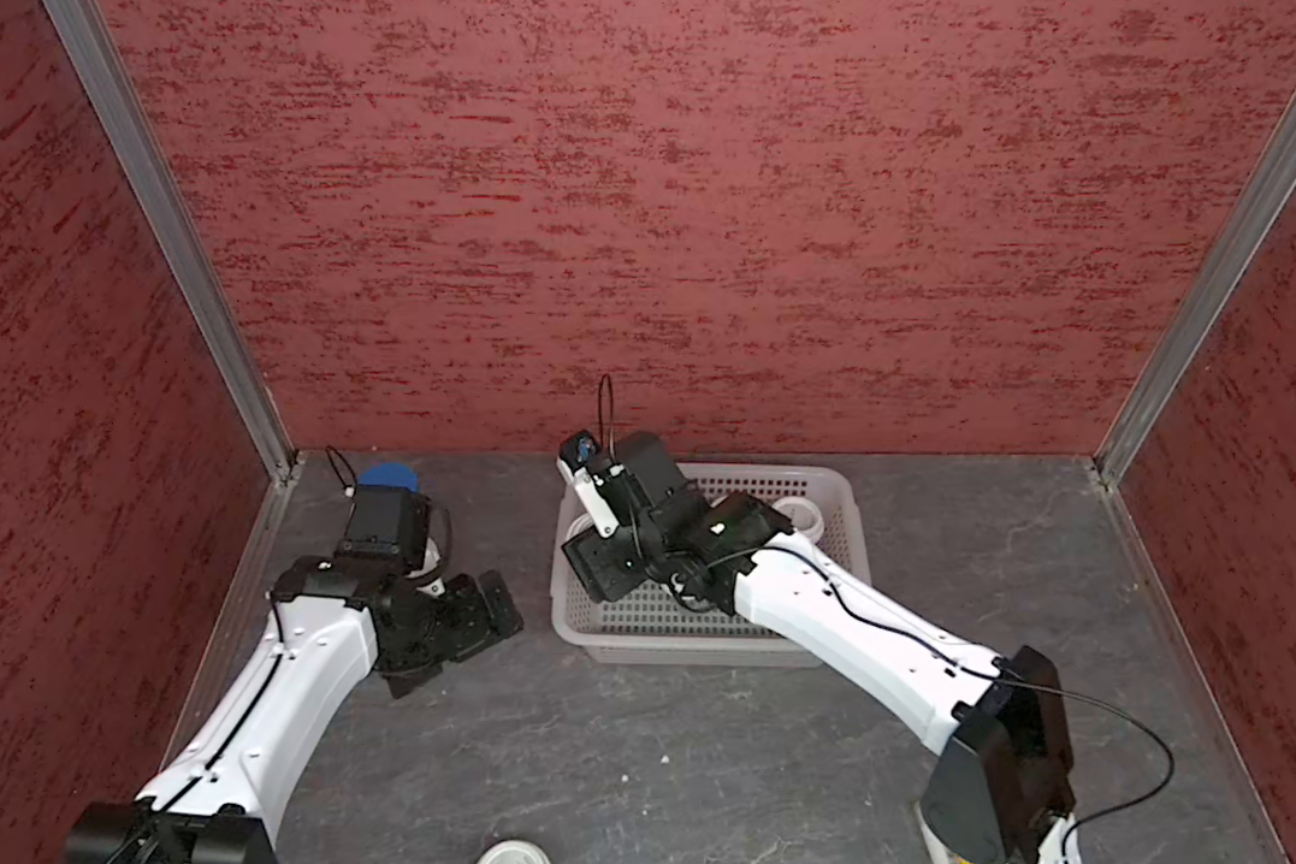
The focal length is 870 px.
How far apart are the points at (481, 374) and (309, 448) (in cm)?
30.0
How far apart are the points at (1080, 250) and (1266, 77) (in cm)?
22.6
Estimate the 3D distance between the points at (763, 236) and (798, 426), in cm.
30.9
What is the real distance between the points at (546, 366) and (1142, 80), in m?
0.730
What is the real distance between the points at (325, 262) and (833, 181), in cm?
59.4
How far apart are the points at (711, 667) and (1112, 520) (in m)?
0.630
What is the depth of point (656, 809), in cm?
91.2
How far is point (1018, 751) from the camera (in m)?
0.576
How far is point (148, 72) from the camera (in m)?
0.868
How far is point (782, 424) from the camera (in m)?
1.229
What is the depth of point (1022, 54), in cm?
85.1
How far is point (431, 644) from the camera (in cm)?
74.0
